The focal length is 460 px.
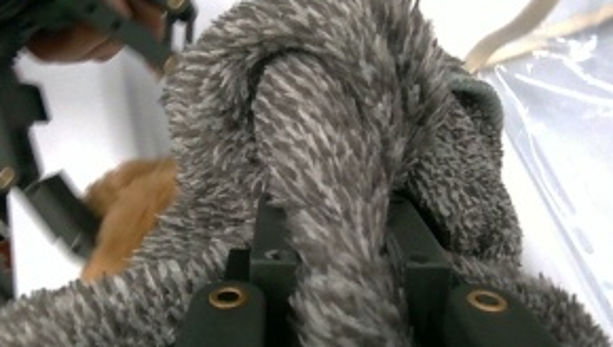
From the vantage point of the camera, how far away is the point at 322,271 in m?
0.076

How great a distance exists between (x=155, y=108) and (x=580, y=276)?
0.827 ft

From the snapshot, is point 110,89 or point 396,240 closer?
point 396,240

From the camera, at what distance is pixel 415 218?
0.306ft

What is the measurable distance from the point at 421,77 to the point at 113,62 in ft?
0.908

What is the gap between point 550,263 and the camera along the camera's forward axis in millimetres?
219

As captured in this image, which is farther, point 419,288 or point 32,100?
point 32,100

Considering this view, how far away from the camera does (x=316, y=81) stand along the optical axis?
3.48 inches

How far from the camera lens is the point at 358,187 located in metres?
0.083

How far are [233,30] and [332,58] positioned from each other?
0.021m

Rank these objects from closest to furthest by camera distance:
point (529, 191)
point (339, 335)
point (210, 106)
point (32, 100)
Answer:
point (339, 335) → point (210, 106) → point (32, 100) → point (529, 191)

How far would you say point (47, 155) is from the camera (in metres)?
0.290

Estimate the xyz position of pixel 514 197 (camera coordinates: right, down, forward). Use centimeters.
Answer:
(10.4, 1.2, 23.4)

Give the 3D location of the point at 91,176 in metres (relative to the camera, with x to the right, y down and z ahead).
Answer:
(-0.133, 0.002, 0.279)

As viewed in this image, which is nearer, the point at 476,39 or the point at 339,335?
the point at 339,335

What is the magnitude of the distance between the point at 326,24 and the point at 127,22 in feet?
0.436

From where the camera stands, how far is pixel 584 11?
0.893ft

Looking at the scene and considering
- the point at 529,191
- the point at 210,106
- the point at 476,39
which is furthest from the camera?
the point at 476,39

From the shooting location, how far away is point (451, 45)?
0.279m

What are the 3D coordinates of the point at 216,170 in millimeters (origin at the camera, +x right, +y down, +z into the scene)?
(-19, -1, 97)

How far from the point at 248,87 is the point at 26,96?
0.464ft

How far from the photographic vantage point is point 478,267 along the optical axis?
0.098 metres
